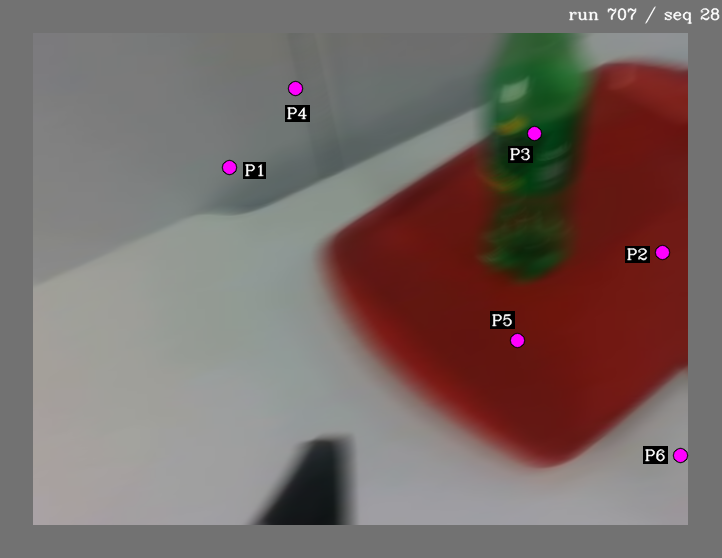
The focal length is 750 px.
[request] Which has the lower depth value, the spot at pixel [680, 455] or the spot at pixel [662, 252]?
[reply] The spot at pixel [680, 455].
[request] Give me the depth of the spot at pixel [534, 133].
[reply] Approximately 17.9 in.
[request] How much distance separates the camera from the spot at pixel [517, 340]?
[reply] Approximately 21.0 in.
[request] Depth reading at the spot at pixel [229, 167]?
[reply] Approximately 25.7 in.
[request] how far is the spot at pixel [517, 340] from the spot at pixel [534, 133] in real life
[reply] Approximately 6.0 in.
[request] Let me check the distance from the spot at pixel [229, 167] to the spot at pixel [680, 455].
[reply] Approximately 16.4 in.
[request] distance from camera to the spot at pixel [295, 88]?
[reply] Approximately 24.9 in.
